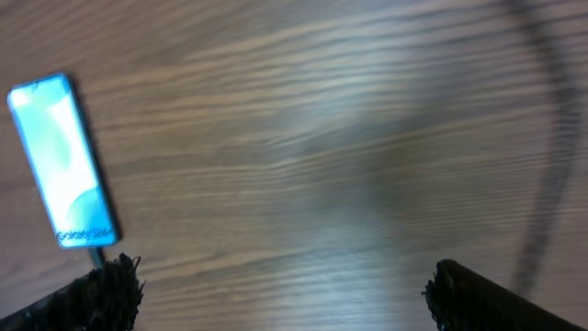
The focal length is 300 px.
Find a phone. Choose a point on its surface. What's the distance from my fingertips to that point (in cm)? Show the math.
Where the fingertips would meet: at (290, 273), depth ~ 9.5 cm
Phone: at (46, 110), depth ~ 26.2 cm
Ahead = object depth - fingertip depth = 26.2 - 9.5 = 16.7 cm
Right of the fingertips ~ -21.7 cm
Down from the fingertips ~ -8.2 cm
Straight-line distance = sqrt(ahead**2 + right**2 + down**2) = sqrt(16.7**2 + (-21.7)**2 + (-8.2)**2) = 28.6 cm
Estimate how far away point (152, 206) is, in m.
0.266
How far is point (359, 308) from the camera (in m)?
0.238
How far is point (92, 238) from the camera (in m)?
0.281
